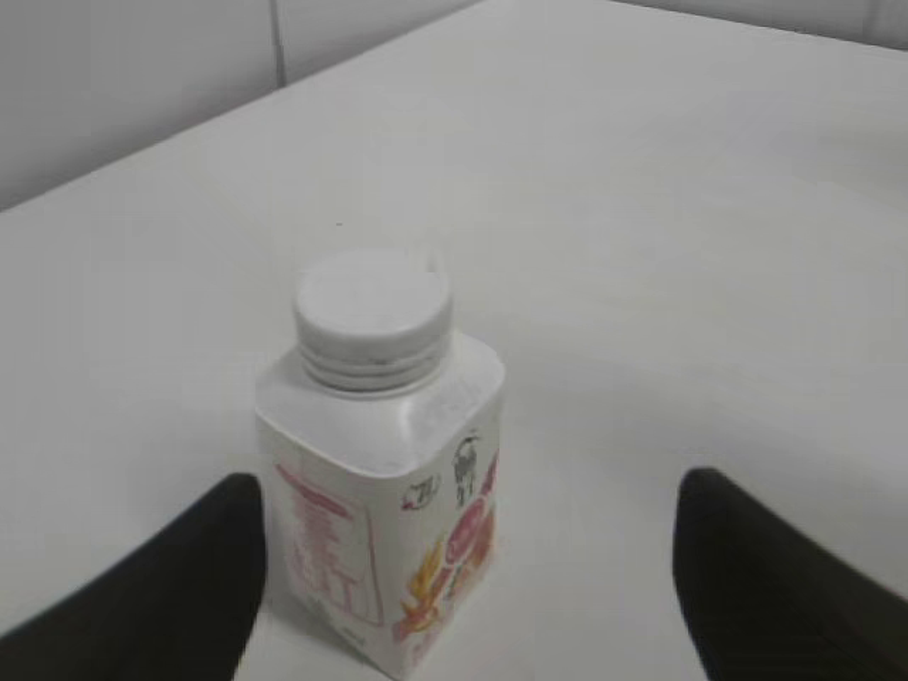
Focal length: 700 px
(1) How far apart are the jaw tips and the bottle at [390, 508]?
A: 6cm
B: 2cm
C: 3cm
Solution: A
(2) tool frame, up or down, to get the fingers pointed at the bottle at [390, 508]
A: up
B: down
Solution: B
